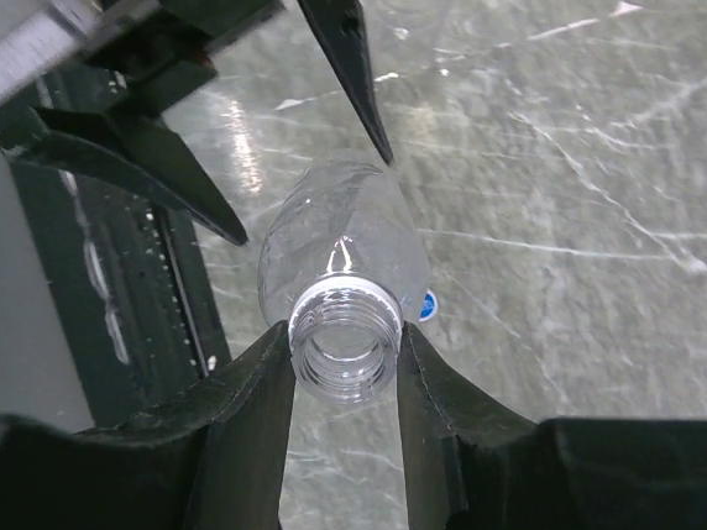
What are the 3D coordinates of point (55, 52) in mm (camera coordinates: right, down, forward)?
(-69, -49, 114)

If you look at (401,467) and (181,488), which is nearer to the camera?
(181,488)

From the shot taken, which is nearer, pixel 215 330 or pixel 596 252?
pixel 596 252

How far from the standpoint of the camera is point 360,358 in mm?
144

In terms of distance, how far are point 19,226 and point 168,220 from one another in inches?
5.57

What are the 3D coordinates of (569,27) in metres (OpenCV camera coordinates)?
(0.186, -0.205, 0.416)

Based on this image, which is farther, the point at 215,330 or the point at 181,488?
the point at 215,330

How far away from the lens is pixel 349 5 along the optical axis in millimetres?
173

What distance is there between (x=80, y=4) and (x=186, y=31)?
8.6cm

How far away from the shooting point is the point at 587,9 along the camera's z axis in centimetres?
41.3

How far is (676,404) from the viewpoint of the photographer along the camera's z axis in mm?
434

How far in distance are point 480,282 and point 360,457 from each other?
20.0 centimetres

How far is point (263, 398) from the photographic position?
99 millimetres

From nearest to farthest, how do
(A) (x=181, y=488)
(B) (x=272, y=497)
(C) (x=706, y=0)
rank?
1. (A) (x=181, y=488)
2. (B) (x=272, y=497)
3. (C) (x=706, y=0)

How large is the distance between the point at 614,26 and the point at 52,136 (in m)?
0.439

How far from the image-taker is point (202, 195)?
0.790ft

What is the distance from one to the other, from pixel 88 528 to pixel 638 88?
0.493m

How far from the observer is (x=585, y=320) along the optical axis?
434 millimetres

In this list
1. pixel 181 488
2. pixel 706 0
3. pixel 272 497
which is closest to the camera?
pixel 181 488

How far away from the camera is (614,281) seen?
42.9 centimetres

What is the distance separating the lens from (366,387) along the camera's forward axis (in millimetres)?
148

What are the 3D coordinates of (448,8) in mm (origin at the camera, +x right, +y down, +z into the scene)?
(82, -223, 421)

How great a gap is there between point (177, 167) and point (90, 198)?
27.5 cm
